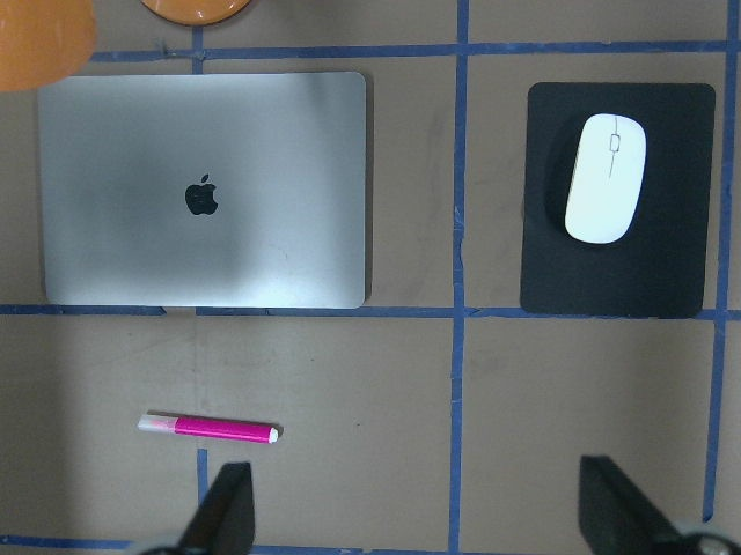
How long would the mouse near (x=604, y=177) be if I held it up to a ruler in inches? 4.4 inches
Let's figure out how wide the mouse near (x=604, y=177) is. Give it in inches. 2.3 inches
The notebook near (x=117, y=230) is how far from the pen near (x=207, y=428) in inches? 8.1 inches
